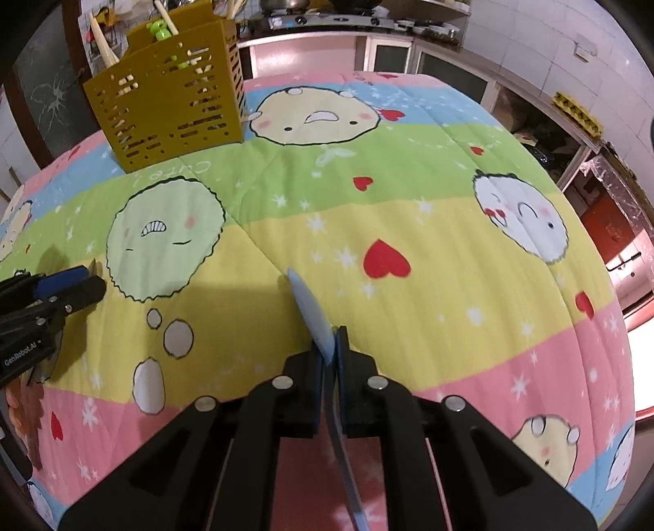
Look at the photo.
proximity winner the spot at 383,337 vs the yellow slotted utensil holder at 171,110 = the spot at 383,337
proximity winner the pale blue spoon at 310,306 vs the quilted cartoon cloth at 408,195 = the pale blue spoon
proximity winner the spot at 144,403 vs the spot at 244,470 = the spot at 244,470
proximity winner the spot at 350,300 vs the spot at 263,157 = the spot at 350,300
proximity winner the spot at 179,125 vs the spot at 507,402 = the spot at 507,402
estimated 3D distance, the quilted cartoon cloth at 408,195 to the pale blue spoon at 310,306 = 0.108 meters
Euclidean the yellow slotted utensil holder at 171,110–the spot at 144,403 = 0.237 meters
